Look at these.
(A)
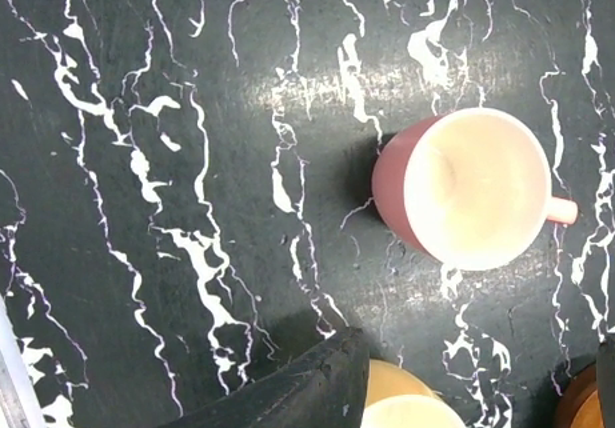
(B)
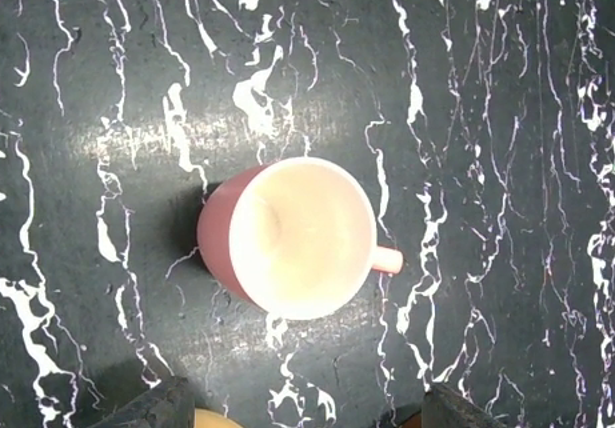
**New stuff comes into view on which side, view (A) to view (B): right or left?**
right

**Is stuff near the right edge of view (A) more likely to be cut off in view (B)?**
no

